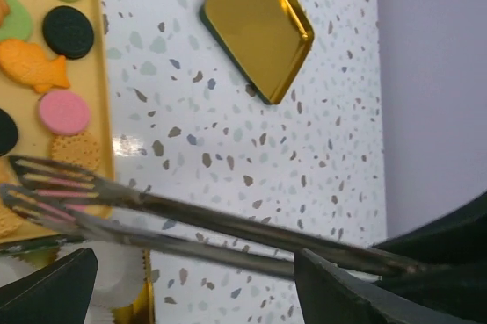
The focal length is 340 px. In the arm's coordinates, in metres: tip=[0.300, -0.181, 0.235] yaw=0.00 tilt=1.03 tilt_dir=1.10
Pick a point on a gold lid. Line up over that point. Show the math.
Gold lid: pixel (259, 32)
Going straight down, the gripper lands at: (138, 243)
Error right in the image ≈ 0.271 m
Error up in the image ≈ 0.275 m
Image right, in the arm's axes = (cos(yaw), sin(yaw)) = (cos(0.00), sin(0.00)) = (1.000, 0.000)
Image up, in the arm's axes = (-sin(yaw), cos(yaw)) = (0.000, 1.000)
Move = error right × image right + error up × image up = 0.271 × (1.000, 0.000) + 0.275 × (0.000, 1.000) = (0.271, 0.275) m
Goal = tip + move = (0.300, -0.181) + (0.271, 0.275) = (0.571, 0.094) m
Length of the move = √(0.271² + 0.275²) = 0.386 m
Lined up before moving (within 0.02 m)? 0.386 ≥ 0.02, so no
